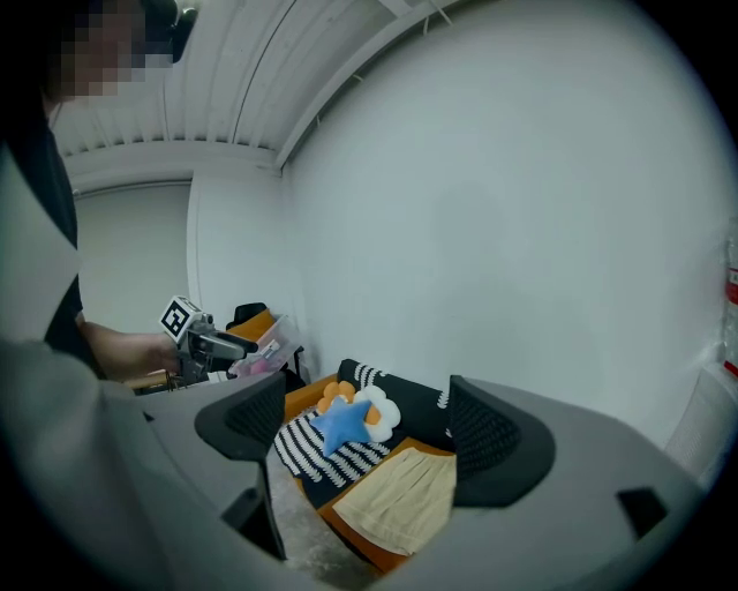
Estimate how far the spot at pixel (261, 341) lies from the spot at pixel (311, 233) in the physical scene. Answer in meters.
1.0 m
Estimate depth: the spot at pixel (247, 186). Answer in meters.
1.6 m
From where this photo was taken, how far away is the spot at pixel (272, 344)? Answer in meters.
1.2 m
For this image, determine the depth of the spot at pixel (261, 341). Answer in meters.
1.2 m
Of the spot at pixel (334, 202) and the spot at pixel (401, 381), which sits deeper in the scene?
the spot at pixel (334, 202)
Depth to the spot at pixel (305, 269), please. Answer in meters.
1.7 m
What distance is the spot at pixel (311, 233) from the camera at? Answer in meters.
1.5 m
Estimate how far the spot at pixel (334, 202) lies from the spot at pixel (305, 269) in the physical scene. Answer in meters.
0.7 m
